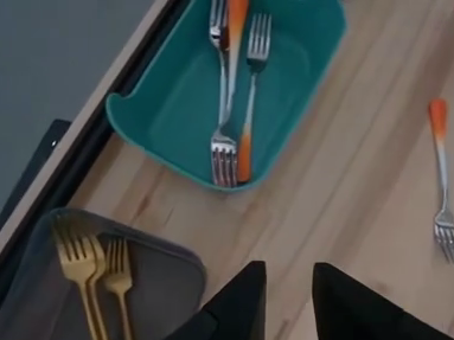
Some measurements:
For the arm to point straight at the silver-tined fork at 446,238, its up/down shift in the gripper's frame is 3.8 in down.
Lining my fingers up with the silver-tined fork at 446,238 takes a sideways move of 7.0 in right.
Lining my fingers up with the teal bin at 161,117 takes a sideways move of 4.4 in left.
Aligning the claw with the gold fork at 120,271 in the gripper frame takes 5.5 in left and 4.4 in down.
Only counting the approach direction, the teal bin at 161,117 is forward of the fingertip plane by 11.7 in.
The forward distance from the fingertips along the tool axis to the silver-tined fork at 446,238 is 10.3 in.
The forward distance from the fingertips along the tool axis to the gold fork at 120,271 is 8.5 in.
